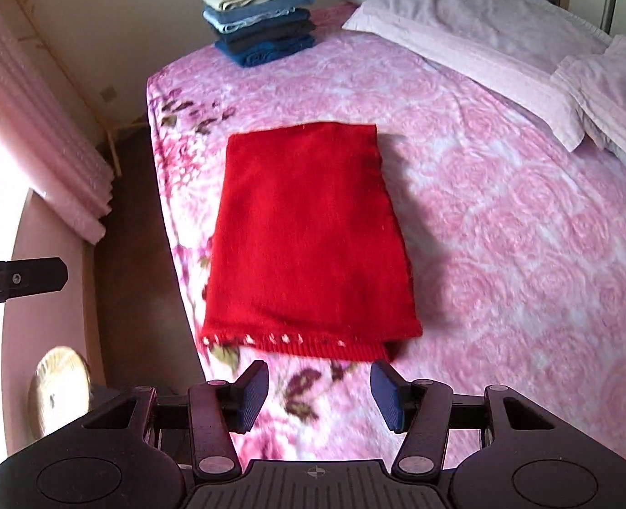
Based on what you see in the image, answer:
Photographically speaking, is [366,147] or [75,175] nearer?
[366,147]

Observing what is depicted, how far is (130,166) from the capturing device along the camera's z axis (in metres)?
1.66

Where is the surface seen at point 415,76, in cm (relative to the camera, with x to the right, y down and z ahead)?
(24.9, -44.3, 73.8)

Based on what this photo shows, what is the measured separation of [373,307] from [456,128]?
445 mm

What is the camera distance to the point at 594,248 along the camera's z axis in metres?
0.43

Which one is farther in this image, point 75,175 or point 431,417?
point 75,175

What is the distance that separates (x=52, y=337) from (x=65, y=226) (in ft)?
1.87

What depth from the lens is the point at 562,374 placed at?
1.122 ft

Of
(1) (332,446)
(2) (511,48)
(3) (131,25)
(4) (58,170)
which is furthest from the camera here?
(3) (131,25)

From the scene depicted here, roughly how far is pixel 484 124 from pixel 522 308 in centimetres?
40.8

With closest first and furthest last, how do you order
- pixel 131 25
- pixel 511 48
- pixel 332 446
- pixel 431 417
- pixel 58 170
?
pixel 431 417 → pixel 332 446 → pixel 511 48 → pixel 58 170 → pixel 131 25

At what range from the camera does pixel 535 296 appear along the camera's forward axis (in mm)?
411

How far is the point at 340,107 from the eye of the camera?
0.70m

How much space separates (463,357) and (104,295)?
134.9 centimetres

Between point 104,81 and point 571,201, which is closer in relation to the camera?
point 571,201

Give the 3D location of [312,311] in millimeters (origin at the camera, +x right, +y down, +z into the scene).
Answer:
(-1, 67, 404)

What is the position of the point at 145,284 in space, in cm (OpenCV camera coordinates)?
(-64.5, 10.4, 120.9)

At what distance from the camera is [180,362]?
3.340 feet

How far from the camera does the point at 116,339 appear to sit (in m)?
1.11

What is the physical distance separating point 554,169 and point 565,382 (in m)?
0.41

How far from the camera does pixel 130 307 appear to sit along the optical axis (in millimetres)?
1168

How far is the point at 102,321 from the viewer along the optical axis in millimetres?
1165

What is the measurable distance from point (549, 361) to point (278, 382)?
35.9cm
